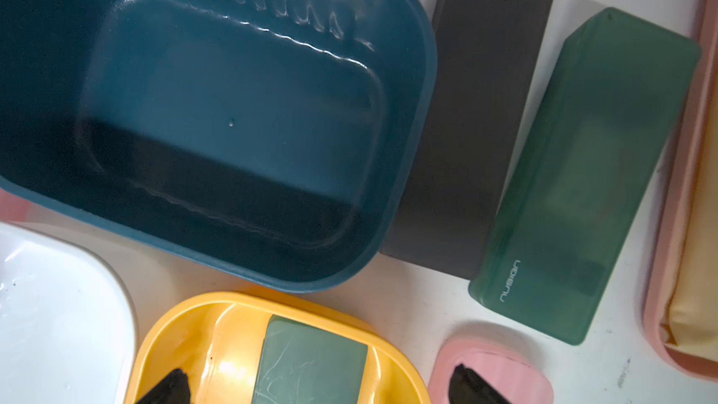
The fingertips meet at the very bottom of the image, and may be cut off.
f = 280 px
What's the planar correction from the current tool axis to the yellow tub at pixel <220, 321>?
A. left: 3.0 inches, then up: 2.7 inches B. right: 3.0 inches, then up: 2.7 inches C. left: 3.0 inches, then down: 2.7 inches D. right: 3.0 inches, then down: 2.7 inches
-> C
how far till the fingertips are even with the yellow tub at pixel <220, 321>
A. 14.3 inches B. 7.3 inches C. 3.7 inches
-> C
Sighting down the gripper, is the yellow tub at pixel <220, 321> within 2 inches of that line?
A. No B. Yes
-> A
